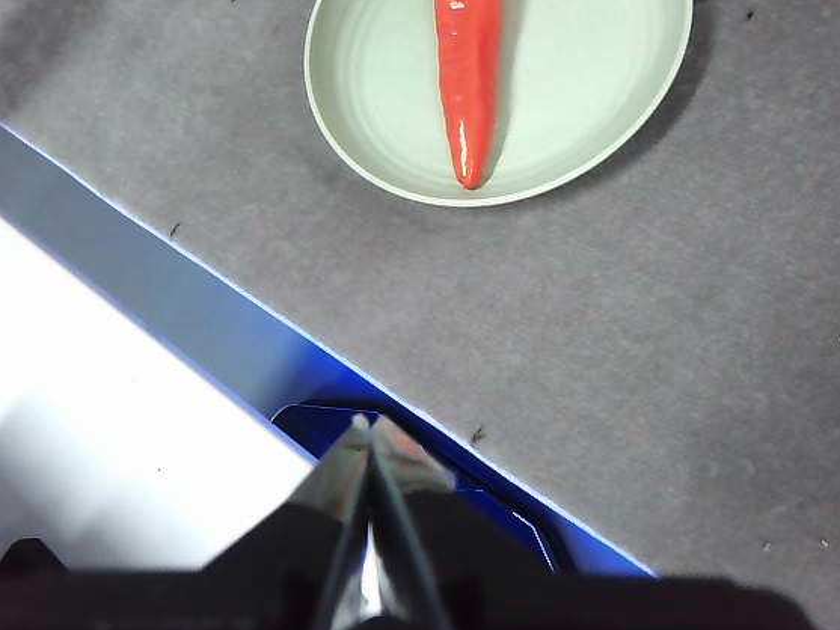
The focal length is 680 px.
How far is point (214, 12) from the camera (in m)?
0.441
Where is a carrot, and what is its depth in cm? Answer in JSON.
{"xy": [469, 55], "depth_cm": 35.3}
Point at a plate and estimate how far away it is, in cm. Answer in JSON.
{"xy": [588, 83], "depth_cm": 35.1}
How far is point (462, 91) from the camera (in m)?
0.351
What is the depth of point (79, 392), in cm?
40.2
